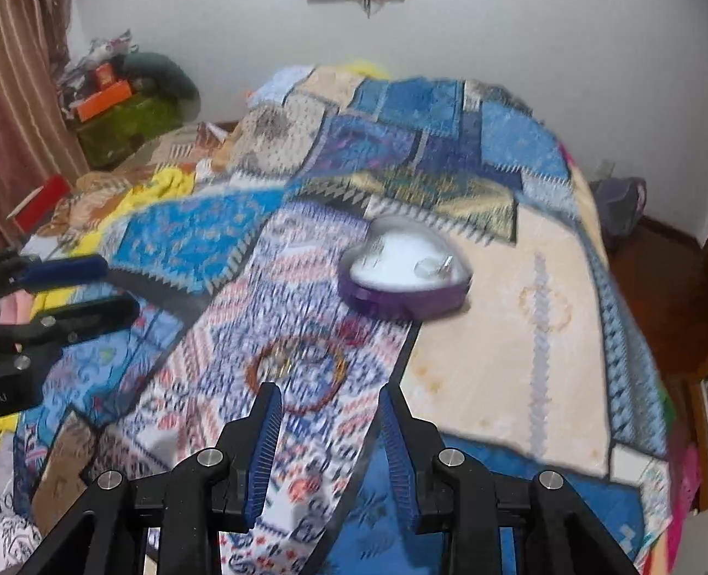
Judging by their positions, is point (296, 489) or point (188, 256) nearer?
point (296, 489)

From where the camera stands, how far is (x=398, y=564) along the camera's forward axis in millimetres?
111

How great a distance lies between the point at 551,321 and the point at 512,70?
4.519 feet

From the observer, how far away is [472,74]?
1177 millimetres

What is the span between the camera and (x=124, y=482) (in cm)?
5.5

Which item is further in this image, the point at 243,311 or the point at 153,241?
the point at 153,241

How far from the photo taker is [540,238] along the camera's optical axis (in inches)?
12.97

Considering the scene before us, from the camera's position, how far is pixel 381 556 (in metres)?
0.115

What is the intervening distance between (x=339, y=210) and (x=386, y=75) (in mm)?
1289

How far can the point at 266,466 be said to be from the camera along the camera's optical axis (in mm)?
81

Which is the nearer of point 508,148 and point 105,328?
point 105,328

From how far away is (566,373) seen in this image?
216mm

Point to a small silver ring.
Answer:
(436, 266)

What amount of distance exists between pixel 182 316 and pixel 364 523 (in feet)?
0.678

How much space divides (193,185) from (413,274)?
25.06 inches

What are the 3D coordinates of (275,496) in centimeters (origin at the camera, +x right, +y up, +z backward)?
(-3.9, -10.8, -14.8)

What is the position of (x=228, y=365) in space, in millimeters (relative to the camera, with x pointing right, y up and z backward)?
(-85, -52, -213)

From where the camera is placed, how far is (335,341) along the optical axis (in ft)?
0.762
